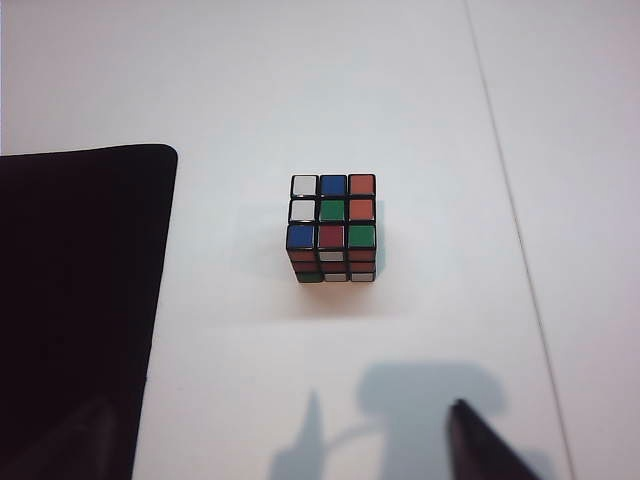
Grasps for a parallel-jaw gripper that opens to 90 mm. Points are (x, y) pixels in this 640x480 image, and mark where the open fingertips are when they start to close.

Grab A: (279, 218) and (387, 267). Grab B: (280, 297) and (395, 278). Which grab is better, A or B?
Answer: A

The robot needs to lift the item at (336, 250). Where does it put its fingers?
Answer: [[279, 232], [389, 230]]

